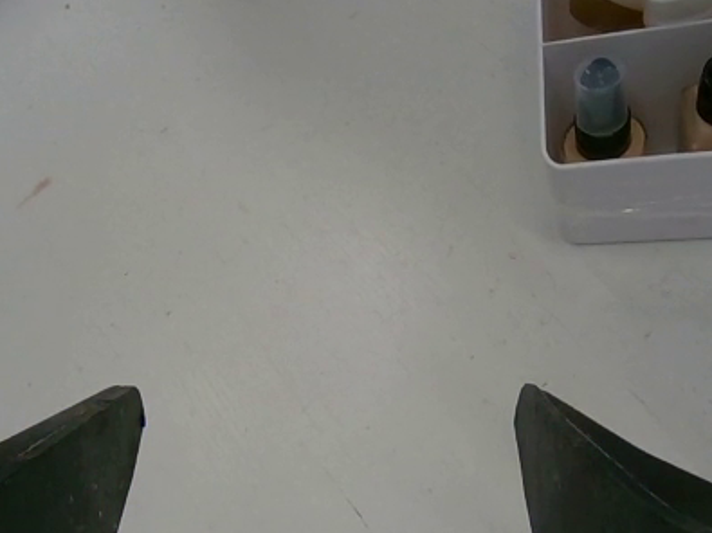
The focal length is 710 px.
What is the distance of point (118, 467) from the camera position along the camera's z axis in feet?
0.439

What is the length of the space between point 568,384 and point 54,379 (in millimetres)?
304

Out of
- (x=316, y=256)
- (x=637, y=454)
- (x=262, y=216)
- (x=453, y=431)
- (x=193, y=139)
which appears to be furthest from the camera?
(x=193, y=139)

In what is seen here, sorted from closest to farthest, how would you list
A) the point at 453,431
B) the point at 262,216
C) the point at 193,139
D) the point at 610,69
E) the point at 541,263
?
1. the point at 610,69
2. the point at 453,431
3. the point at 541,263
4. the point at 262,216
5. the point at 193,139

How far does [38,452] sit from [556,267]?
292 mm

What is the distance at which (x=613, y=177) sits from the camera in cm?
29.8

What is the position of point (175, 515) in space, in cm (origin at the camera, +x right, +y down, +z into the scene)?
(-9.5, 13.1, 36.0)

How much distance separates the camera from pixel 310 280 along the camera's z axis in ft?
1.313

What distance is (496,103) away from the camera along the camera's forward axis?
413mm

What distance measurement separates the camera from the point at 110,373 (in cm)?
41.8

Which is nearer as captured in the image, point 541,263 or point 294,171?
point 541,263

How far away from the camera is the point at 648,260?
34.0 cm

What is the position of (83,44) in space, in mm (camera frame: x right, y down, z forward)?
(-218, -177, 579)

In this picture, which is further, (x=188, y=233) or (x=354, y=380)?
(x=188, y=233)

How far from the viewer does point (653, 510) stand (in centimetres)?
8.3

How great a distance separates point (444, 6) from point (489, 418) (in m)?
0.271

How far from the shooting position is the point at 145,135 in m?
0.504

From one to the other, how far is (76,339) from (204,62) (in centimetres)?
21.7

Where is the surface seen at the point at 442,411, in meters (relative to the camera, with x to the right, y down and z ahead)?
(0.042, 0.071, 0.339)

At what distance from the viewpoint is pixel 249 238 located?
42.9 centimetres

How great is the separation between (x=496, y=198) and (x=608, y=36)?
0.362ft

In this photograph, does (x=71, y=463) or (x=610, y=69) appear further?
(x=610, y=69)

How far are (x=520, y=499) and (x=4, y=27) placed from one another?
58.8 centimetres
